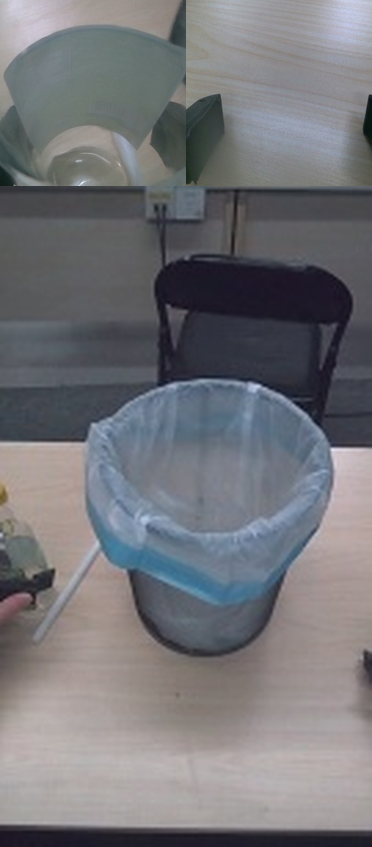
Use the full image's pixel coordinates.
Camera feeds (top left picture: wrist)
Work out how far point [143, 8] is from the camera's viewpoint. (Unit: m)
0.307
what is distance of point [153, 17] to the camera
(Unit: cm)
29.3
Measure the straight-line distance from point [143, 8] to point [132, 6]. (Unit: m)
0.016
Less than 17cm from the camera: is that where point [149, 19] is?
nope
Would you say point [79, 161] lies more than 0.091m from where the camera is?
yep
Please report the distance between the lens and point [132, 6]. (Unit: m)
0.309
